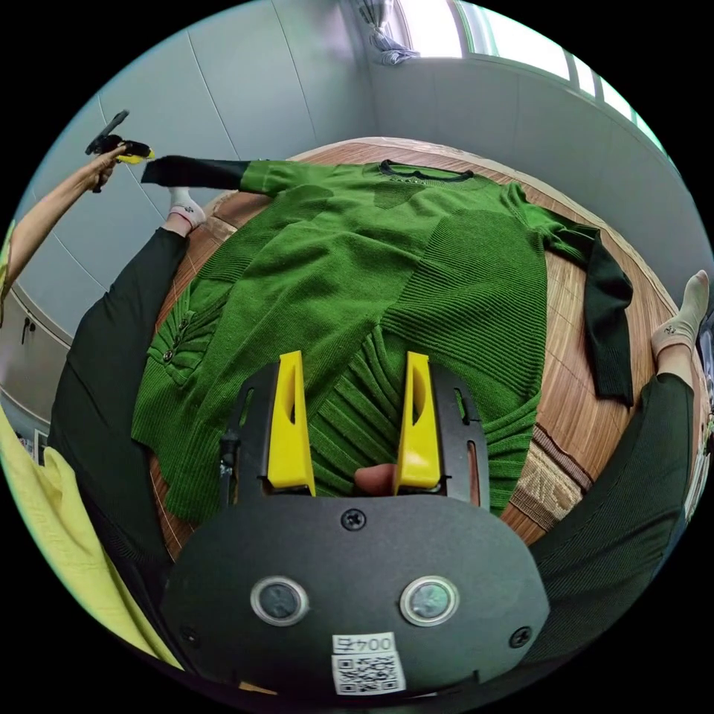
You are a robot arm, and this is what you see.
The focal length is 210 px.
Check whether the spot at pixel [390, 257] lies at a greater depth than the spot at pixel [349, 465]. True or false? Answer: True
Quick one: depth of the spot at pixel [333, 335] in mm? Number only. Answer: 201
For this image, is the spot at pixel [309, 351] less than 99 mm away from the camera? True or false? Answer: False
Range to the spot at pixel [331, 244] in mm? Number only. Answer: 253
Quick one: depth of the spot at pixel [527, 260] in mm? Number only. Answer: 226
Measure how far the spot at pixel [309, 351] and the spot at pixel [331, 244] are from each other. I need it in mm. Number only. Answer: 158
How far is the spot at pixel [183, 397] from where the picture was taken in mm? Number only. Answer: 218
